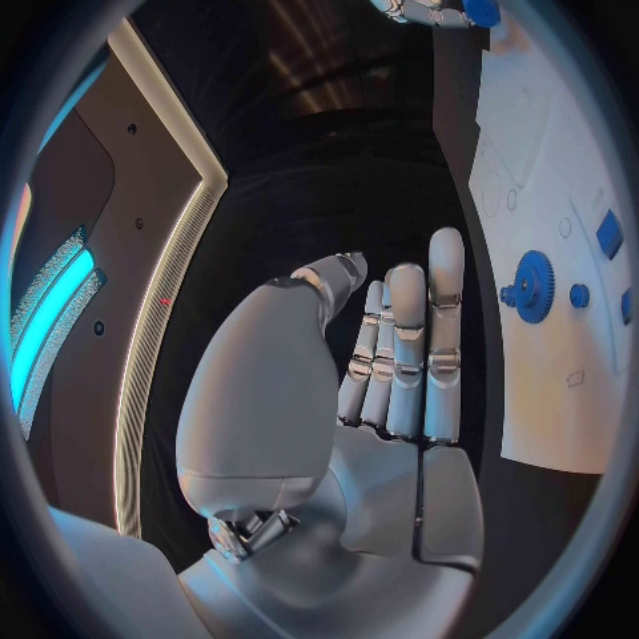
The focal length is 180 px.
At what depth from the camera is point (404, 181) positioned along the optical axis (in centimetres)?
83.6

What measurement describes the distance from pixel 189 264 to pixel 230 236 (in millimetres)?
460

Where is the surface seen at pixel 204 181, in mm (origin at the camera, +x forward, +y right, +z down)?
(1298, -1106, -1049)

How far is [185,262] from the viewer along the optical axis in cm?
121.1

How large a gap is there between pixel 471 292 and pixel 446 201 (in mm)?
428

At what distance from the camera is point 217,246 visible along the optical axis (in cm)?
114.2

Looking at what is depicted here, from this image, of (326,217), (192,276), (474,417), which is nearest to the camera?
(474,417)

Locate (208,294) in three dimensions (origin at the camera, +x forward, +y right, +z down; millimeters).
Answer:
(1038, -738, -138)

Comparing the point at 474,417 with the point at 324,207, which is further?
the point at 324,207

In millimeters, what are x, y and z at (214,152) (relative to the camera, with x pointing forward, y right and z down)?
(1247, -1009, -1273)

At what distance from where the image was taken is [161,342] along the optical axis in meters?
1.088

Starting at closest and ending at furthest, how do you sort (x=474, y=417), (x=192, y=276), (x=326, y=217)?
(x=474, y=417)
(x=326, y=217)
(x=192, y=276)

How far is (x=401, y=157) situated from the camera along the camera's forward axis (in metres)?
0.887

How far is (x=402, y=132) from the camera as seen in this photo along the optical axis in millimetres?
945

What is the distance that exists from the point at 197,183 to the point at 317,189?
121.6cm

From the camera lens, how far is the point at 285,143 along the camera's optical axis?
3.934 ft

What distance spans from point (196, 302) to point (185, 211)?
2.454ft

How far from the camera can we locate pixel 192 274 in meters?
1.161

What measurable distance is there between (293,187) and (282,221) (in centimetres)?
24.9

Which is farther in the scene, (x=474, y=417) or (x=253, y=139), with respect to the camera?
(x=253, y=139)

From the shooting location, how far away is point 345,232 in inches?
33.43

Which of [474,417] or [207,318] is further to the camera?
[207,318]

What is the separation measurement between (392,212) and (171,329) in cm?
158.9
